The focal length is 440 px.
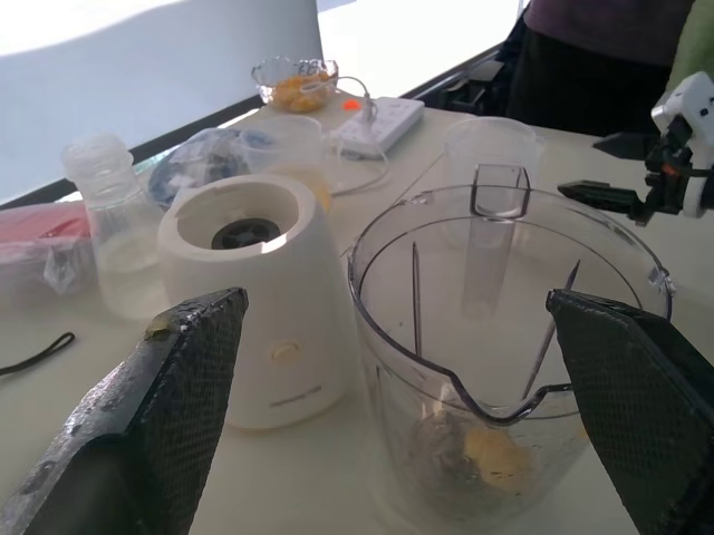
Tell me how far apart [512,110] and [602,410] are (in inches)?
34.22

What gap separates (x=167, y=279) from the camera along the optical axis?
268mm

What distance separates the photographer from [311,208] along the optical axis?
0.277 metres

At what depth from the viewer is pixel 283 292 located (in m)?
0.261

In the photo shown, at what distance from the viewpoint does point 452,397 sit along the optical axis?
0.144 metres

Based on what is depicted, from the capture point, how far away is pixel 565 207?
0.702 ft

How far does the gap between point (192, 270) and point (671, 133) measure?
0.335 meters

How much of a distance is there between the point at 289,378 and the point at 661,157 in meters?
0.309

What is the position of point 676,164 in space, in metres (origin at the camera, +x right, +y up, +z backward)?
(0.231, 0.075, -0.307)

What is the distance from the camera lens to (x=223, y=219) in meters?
0.306

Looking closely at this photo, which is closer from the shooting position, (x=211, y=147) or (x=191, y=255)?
(x=191, y=255)

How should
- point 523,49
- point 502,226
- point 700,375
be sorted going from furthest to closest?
point 523,49
point 502,226
point 700,375

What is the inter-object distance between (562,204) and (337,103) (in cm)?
66.0

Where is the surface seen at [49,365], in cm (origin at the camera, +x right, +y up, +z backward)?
(-27.4, -8.7, -39.2)

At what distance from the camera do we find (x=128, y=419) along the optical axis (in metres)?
0.055

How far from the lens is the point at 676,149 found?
12.03 inches

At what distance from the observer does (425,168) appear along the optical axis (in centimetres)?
60.3

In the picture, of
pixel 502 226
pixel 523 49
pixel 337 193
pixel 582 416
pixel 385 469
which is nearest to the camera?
pixel 582 416

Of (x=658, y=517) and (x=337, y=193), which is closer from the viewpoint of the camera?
(x=658, y=517)

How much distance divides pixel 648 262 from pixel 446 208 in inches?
3.81

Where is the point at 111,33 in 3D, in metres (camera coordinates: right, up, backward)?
(-0.396, 0.387, -0.710)

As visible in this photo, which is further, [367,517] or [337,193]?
[337,193]

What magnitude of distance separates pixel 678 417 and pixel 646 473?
0.013m
